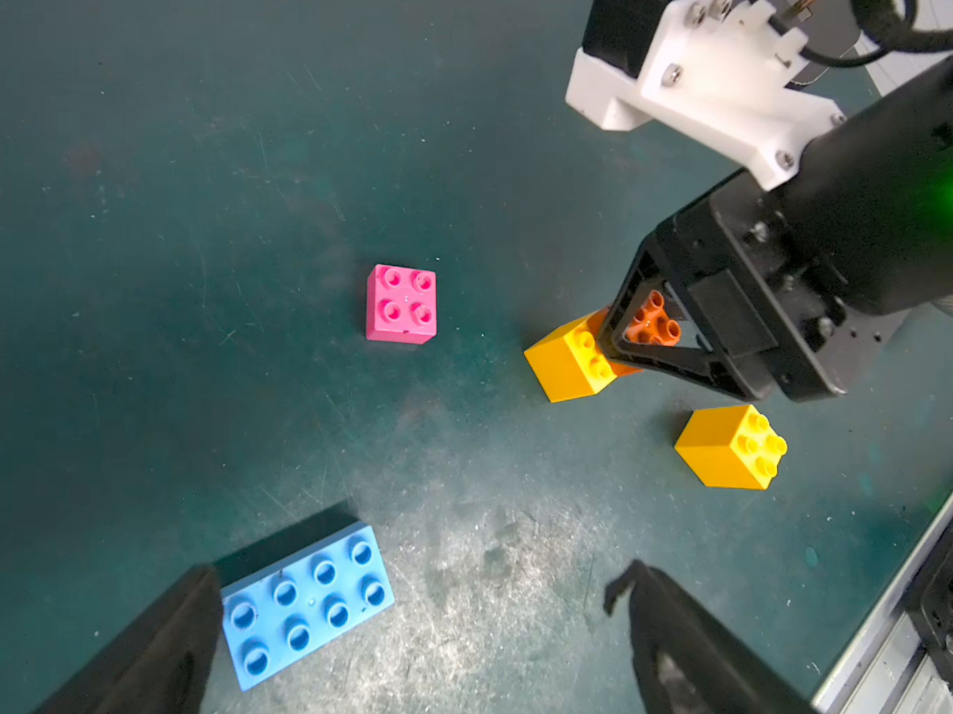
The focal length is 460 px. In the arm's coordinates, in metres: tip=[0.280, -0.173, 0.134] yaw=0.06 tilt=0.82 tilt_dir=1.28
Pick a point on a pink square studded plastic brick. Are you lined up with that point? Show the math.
Pink square studded plastic brick: pixel (400, 315)
Spot straight below the gripper: (337, 541)
Offset right in the picture ~ 0.024 m
Offset up in the picture ~ 0.093 m
Picture right, in the arm's axes = (cos(yaw), sin(yaw)) = (cos(0.06), sin(0.06)) = (0.998, 0.060)
Picture up, in the arm's axes = (-sin(yaw), cos(yaw)) = (-0.060, 0.998)
Move = offset right * picture right + offset up * picture up = 0.024 * (0.998, 0.060) + 0.093 * (-0.060, 0.998) = (0.018, 0.094) m
Target = tip + move = (0.280, -0.173) + (0.018, 0.094) = (0.298, -0.079) m
Length of the move = sqrt(0.018**2 + 0.094**2) = 0.096 m
Lined up (within 0.02 m)? 0.096 >= 0.02, so no
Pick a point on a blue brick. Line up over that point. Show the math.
Blue brick: pixel (309, 597)
Spot straight below the gripper: (337, 541)
Offset right in the picture ~ -0.010 m
Offset up in the picture ~ -0.018 m
Picture right, in the arm's axes = (cos(yaw), sin(yaw)) = (cos(0.06), sin(0.06)) = (0.998, 0.060)
Picture up, in the arm's axes = (-sin(yaw), cos(yaw)) = (-0.060, 0.998)
Move = offset right * picture right + offset up * picture up = -0.010 * (0.998, 0.060) + (-0.018) * (-0.060, 0.998) = (-0.009, -0.019) m
Target = tip + move = (0.280, -0.173) + (-0.009, -0.019) = (0.271, -0.192) m
Length of the move = sqrt((-0.009)**2 + (-0.019)**2) = 0.021 m
Lined up already (within 0.02 m)? 0.021 >= 0.02, so no
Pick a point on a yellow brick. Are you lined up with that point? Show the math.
Yellow brick: pixel (729, 446)
Spot straight below the gripper: (337, 541)
Offset right in the picture ~ 0.206 m
Offset up in the picture ~ 0.039 m
Picture right, in the arm's axes = (cos(yaw), sin(yaw)) = (cos(0.06), sin(0.06)) = (0.998, 0.060)
Picture up, in the arm's axes = (-sin(yaw), cos(yaw)) = (-0.060, 0.998)
Move = offset right * picture right + offset up * picture up = 0.206 * (0.998, 0.060) + 0.039 * (-0.060, 0.998) = (0.203, 0.051) m
Target = tip + move = (0.280, -0.173) + (0.203, 0.051) = (0.483, -0.122) m
Length of the move = sqrt(0.203**2 + 0.051**2) = 0.209 m
Lined up (within 0.02 m)? 0.209 >= 0.02, so no
